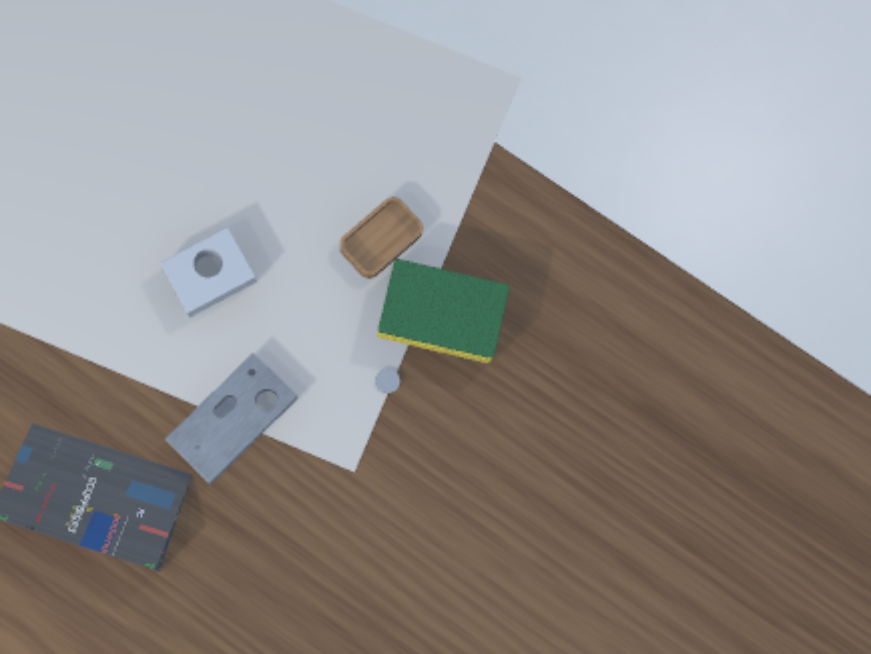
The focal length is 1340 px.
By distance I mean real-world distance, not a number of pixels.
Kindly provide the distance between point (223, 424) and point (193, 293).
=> 116 mm.
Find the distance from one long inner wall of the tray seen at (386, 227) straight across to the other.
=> 37 mm.
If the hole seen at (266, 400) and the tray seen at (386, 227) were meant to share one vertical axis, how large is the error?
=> 176 mm.
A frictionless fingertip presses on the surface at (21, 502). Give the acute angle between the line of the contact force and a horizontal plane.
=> 71 degrees.
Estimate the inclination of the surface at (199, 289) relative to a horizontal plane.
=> 1 degree.
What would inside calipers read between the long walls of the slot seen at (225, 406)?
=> 12 mm.
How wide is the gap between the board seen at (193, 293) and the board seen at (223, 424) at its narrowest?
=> 56 mm.
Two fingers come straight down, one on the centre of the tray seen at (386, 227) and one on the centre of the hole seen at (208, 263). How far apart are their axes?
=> 153 mm.
